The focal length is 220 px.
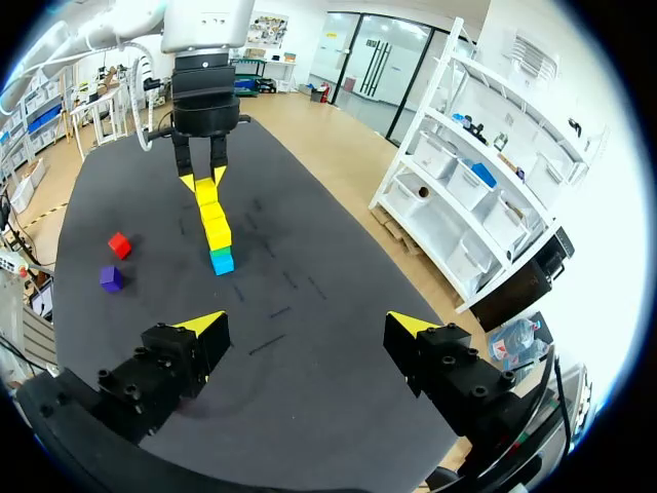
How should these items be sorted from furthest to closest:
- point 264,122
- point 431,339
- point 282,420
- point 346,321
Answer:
point 264,122, point 346,321, point 282,420, point 431,339

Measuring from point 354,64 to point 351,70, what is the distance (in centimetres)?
14.0

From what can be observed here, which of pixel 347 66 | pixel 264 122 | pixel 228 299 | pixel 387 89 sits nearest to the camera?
pixel 228 299

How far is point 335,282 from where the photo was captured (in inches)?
14.45

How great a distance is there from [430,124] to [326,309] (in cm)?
190.3

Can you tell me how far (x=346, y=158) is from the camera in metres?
2.238

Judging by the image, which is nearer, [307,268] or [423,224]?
[307,268]

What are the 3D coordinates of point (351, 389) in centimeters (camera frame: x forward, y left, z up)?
(25.2, -5.3, -21.4)

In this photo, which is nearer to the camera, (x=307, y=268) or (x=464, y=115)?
(x=307, y=268)

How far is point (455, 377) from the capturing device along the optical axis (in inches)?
1.84

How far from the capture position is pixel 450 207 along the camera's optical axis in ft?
5.210

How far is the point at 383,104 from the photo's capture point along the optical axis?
287.4cm

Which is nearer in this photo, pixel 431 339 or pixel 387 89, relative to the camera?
pixel 431 339

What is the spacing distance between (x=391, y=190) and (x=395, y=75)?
2.367 meters

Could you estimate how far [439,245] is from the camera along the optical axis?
144.3 centimetres

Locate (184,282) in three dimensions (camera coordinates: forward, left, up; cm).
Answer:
(28.9, 20.2, -6.8)

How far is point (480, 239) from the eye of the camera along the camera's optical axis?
1.265 metres

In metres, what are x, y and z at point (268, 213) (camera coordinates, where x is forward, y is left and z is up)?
(0.431, 0.093, 0.053)

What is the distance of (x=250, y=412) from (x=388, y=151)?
3.137 metres

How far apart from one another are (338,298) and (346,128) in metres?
3.071

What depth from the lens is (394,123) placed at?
2.874m

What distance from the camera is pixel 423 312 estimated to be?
1.209 ft

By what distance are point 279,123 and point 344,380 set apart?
9.157 ft
